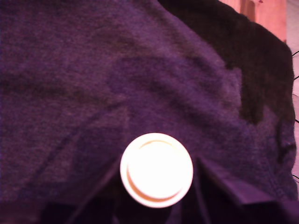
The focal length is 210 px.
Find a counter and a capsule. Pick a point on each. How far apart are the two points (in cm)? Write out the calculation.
Counter: at (94, 69), depth ≈ 16.4 cm
Capsule: at (156, 170), depth ≈ 10.1 cm
Difference in the image plane ≈ 7.7 cm
Depth difference = 16.4 − 10.1 = 6.3 cm
Straight-line distance = √(difference in the image plane² + depth difference²) = √(7.7² + 6.3²) = 9.9 cm
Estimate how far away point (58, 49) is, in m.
0.165
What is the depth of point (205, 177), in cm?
10.9
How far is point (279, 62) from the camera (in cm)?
19.4
